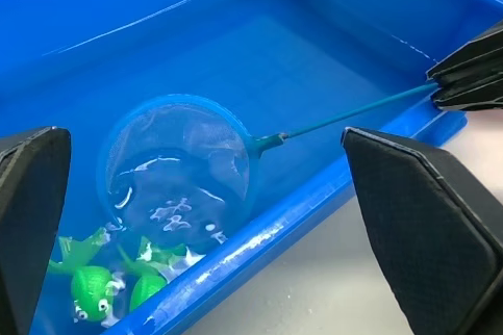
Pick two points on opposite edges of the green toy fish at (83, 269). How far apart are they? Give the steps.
True size ≈ 3.9 cm
Endpoints: (74, 240), (102, 325)
Size in pixels = √((102 - 74)² + (325 - 240)²) = 89 px
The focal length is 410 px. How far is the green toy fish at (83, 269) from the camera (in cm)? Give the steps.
Distance = focal length × true size / size in pixels = 410 × 3.9 / 89 = 18.0 cm
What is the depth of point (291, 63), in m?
0.285
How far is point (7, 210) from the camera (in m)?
0.062
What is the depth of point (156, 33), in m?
0.293
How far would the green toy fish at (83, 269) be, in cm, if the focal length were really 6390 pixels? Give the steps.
Distance = focal length × true size / size in pixels = 6390 × 3.9 / 89 = 280.0 cm
